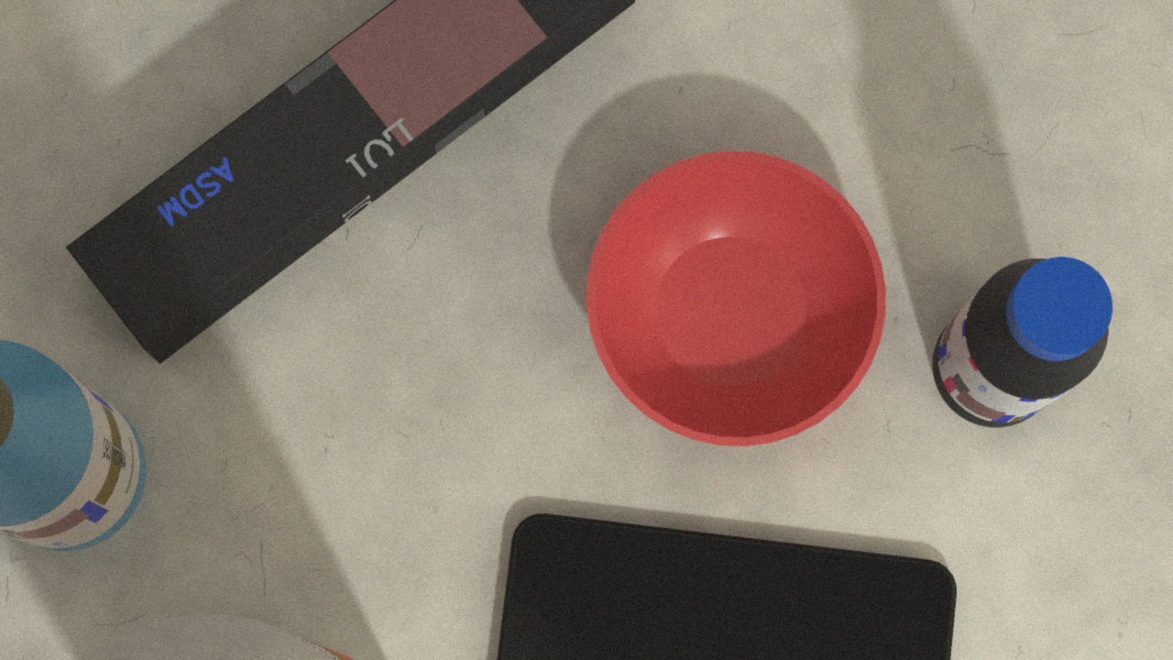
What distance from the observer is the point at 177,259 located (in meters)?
0.848

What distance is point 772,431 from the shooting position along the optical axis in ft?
2.787

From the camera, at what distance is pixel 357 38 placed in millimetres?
861

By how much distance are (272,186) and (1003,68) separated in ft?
0.864

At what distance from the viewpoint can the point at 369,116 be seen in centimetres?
85.7

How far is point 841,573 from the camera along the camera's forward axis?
0.862 metres

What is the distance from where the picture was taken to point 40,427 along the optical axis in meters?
0.739

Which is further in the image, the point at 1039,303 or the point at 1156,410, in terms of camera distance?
the point at 1156,410

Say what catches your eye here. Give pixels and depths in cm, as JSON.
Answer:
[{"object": "bowl", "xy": [736, 298], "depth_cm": 88.2}]

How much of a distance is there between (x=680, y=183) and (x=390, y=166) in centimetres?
9.9

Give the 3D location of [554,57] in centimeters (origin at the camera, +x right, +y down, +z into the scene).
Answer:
(-1.1, -9.6, 89.0)

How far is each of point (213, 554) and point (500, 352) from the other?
121 mm

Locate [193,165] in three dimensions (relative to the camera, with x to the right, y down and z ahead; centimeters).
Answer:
(-13.3, -5.6, 85.3)

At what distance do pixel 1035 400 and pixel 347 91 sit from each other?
9.94 inches

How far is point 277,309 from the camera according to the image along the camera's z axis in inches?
34.80

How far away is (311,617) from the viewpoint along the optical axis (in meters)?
0.867

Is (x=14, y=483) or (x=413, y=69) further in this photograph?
(x=413, y=69)
